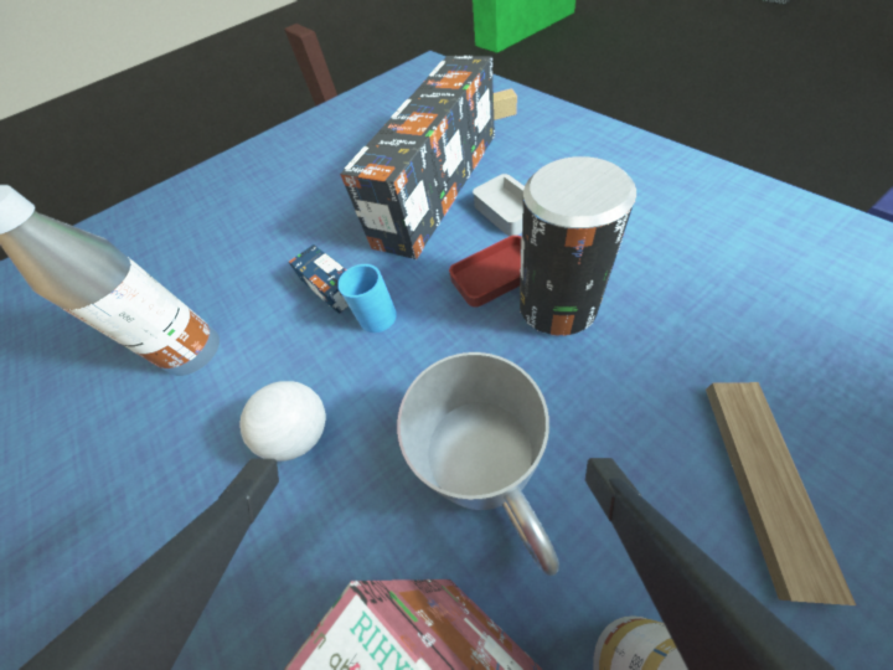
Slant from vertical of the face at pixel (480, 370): 3 deg
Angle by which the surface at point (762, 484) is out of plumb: 90 deg
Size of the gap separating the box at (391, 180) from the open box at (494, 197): 1.0 in
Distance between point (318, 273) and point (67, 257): 6.6 in
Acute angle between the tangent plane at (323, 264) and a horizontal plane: 0 deg
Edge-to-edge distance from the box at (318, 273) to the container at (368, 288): 0.6 in
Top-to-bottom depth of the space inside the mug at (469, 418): 2.6 in
